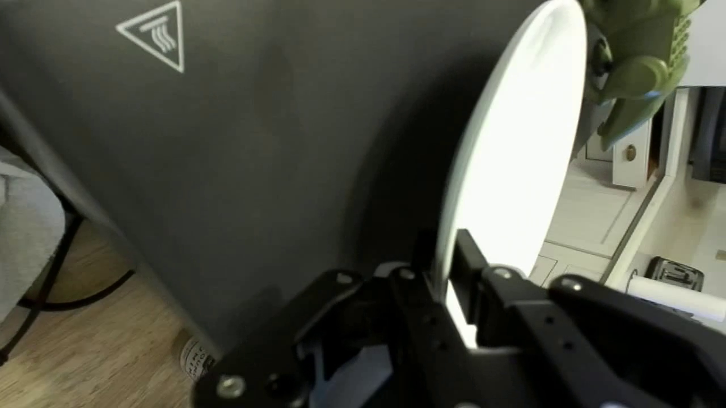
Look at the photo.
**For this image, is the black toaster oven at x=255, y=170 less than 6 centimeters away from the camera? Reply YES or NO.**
NO.

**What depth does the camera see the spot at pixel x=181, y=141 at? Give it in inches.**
4.4 inches.

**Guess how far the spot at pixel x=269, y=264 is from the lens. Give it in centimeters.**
14.3 centimeters.

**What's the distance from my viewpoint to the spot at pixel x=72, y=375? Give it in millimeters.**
298 millimeters.

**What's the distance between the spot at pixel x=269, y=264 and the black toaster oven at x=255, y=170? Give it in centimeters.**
3.4 centimeters.

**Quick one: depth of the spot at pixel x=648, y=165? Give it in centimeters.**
163.7 centimeters.

